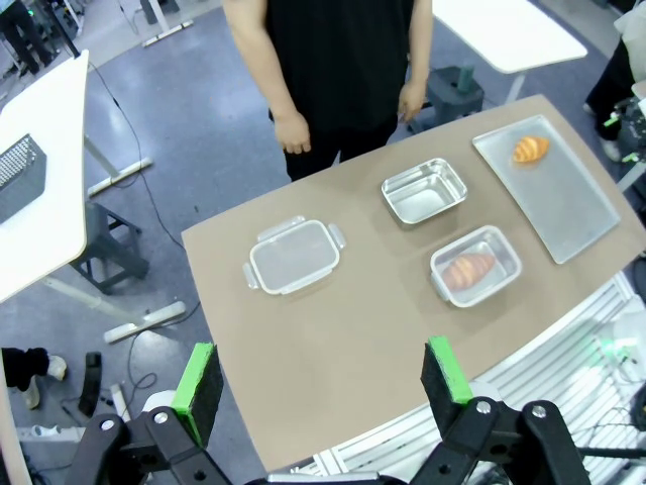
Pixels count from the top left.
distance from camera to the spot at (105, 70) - 257.8 cm
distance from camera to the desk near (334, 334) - 75.1 cm
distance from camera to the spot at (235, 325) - 77.0 cm
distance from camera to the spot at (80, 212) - 92.9 cm
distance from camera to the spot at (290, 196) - 88.7 cm
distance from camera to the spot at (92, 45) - 282.7 cm
